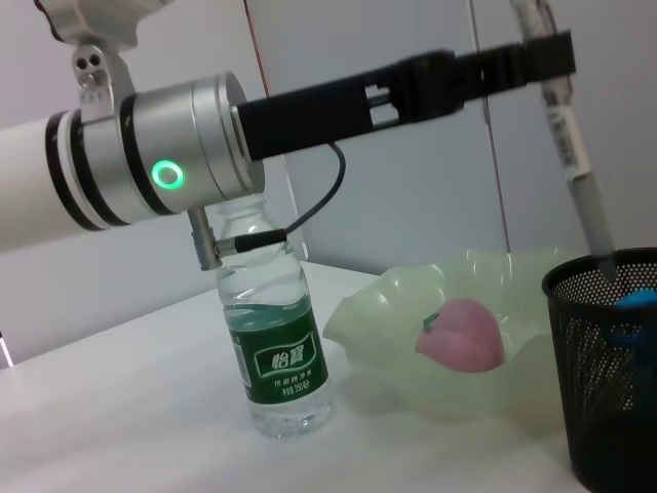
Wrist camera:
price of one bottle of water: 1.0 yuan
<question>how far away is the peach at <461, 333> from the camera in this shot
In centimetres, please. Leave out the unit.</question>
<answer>43.0</answer>
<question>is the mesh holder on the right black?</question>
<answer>yes, the mesh holder is black.</answer>
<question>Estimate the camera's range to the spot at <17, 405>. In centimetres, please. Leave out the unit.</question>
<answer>59.4</answer>
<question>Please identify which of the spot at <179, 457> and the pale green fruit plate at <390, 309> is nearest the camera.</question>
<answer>spot at <179, 457></answer>
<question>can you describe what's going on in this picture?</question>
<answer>a robot arm with a black gripper is holding a pen-like object over a black mesh holder. on the white surface below there's a clear water bottle and a pale wavy-edged bowl with a pink toy-looking fruit in it. the background is plain, light grey panels.</answer>
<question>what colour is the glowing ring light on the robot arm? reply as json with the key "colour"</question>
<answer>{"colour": "green"}</answer>
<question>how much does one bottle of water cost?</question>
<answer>1.0 yuan</answer>
